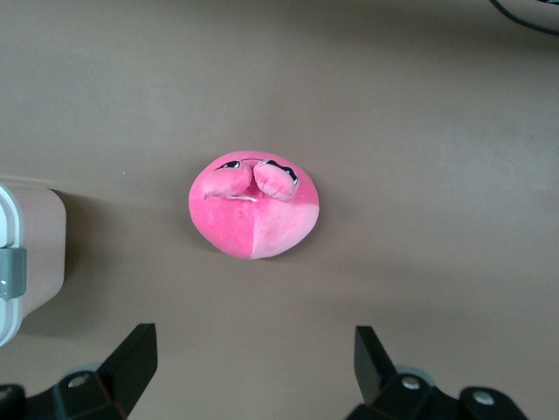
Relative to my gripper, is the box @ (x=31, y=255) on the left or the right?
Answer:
From what I can see, left.
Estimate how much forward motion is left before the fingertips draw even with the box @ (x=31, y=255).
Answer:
Estimated 28.9 centimetres.
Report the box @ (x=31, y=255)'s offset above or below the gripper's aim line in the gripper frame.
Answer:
It's 3.2 centimetres down.
